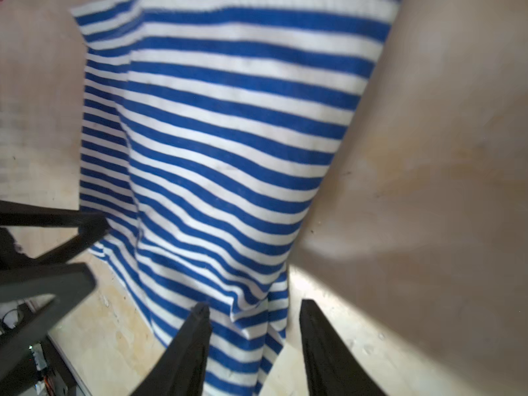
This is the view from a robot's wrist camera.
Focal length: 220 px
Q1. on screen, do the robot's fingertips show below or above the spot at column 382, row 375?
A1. The robot's fingertips appear above the spot at column 382, row 375 in the photo.

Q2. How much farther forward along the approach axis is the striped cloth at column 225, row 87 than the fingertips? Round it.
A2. About 3 centimeters.

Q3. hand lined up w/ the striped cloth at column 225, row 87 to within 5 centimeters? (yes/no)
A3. No.

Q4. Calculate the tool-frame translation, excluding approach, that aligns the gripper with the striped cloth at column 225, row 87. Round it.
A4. 1 centimeter left, 8 centimeters up.

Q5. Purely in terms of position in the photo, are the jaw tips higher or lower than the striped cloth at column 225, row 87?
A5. The jaw tips are lower in the photo.

